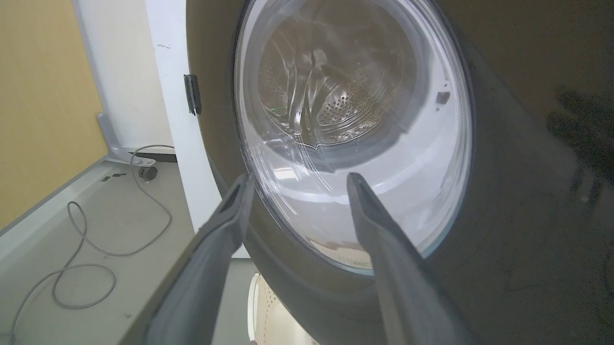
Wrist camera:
Operator: Where along the depth axis is the surface at [113, 171], counting from the camera?
Robot: About 97.6 cm.
Operator: If you stretched a string from the surface at [155, 217] straight to the surface at [64, 22], how long would it be?
Robot: Close to 68.2 cm.
Operator: distance from the surface at [150, 196] to the surface at [108, 255]?
Robot: My estimate is 25.8 cm.
Operator: closest to cam between the surface at [171, 78] and the surface at [150, 196]?
Robot: The surface at [171, 78] is closest.
